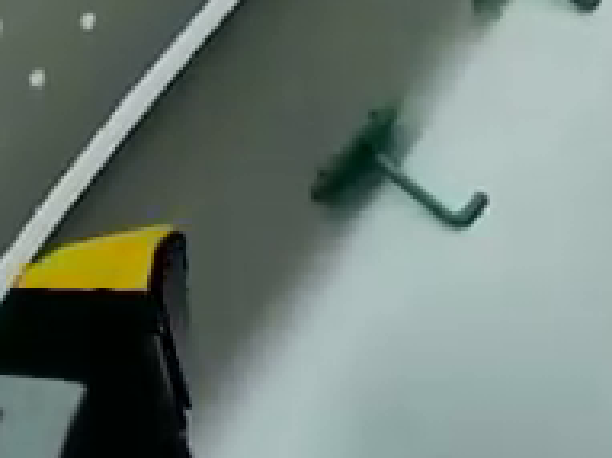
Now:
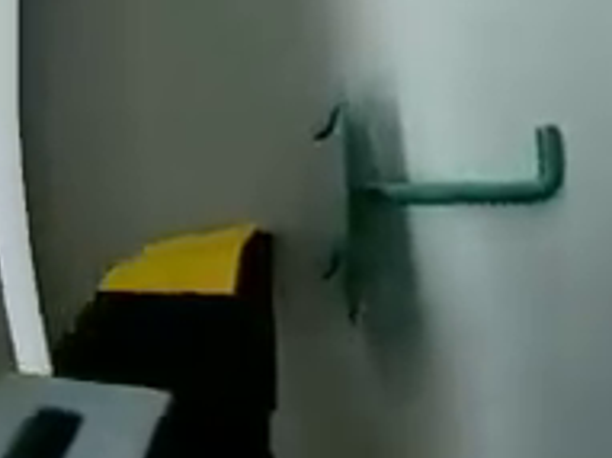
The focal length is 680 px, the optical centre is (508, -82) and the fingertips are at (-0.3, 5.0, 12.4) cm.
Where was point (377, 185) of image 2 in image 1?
[381, 157]
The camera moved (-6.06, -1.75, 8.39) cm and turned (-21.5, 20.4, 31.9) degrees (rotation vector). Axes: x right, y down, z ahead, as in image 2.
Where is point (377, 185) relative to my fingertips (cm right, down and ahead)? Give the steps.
Match in image 1: (381, 157)
Lens distortion: large, but it has little effect on this depth
Corrected for the turn = (381, 157) rotated by (21.5, -20.4, -31.9) degrees = (221, 12)
Parallax in y = 12 - 185 = -173 px
Pixels from centre = 12 - (-82) = 94 px
Depth = (focal length · move down - pixels from centre · move ahead) / parallax = (680 · (-1.75) - 94 · 8.39) / (-173) = (-1190 - 788.66) / (-173) = -1978.66 / (-173) = 11.4 cm
Right of the camera ≈ -2.4 cm
Down from the camera ≈ 4.8 cm
From the fingertips = (right, down, depth) - fingertips = (-2.4, 4.8, 11.4) - (-0.3, 5.0, 12.4) = (-2.1, -0.2, -1.0) cm
If I closed now, would that point be between the fingertips? maybe
